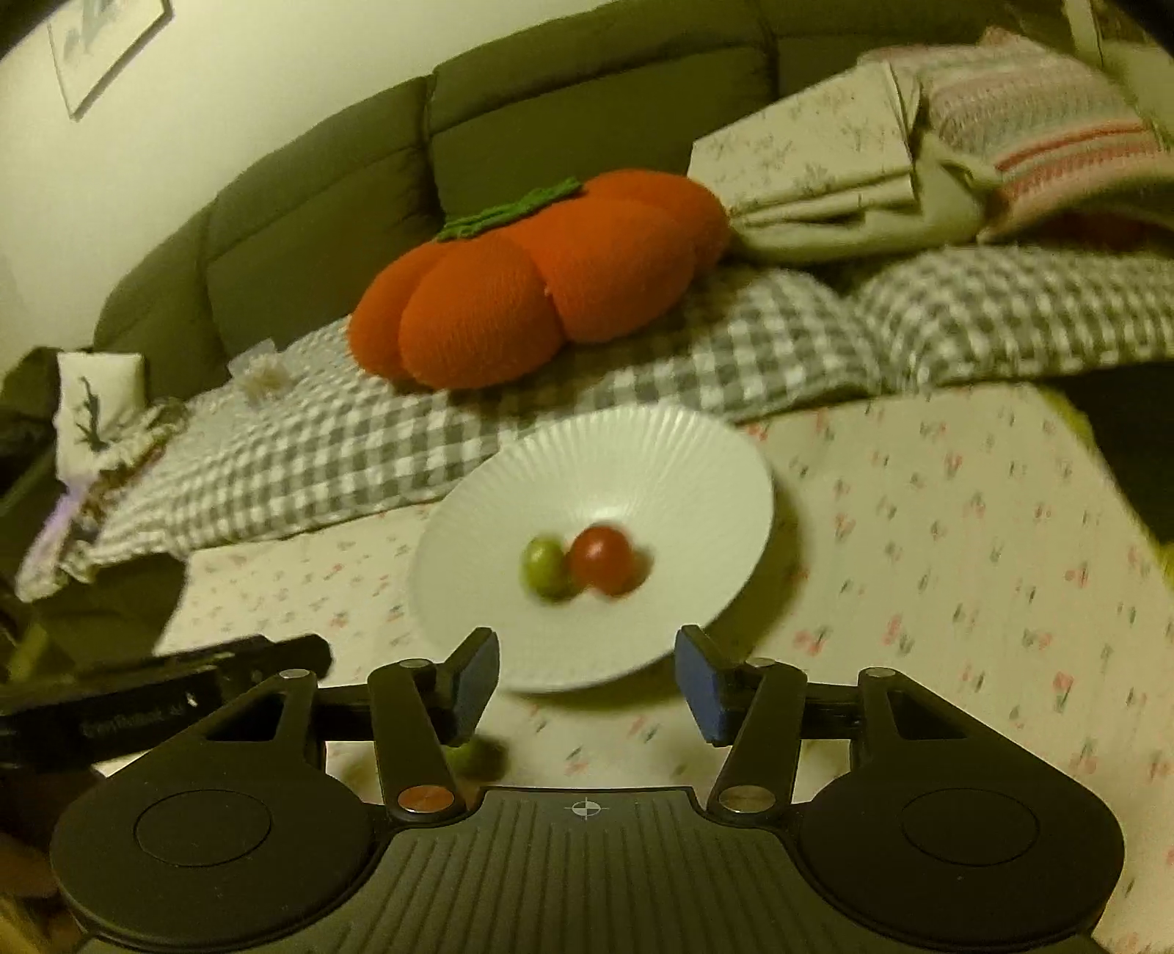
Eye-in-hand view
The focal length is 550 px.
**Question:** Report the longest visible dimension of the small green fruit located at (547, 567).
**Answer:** My estimate is 37 millimeters.

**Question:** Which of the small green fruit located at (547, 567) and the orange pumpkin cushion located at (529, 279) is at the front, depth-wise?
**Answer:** The small green fruit, it seems.

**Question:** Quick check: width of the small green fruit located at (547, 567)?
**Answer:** Probably around 26 millimeters.

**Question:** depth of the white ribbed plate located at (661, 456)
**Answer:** Somewhere near 339 millimeters.

